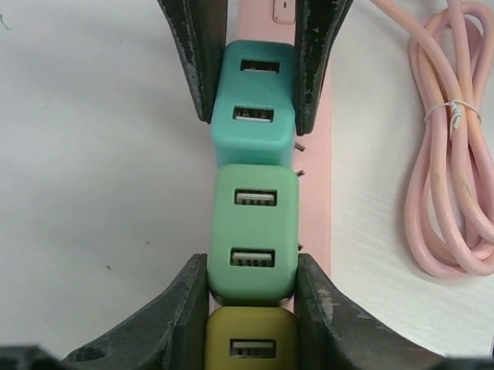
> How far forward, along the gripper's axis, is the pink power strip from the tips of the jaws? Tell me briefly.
137mm along the approach axis.
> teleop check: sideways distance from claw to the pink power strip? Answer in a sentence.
I'd say 6mm to the right.
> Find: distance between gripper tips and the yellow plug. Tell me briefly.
About 40mm straight-line.
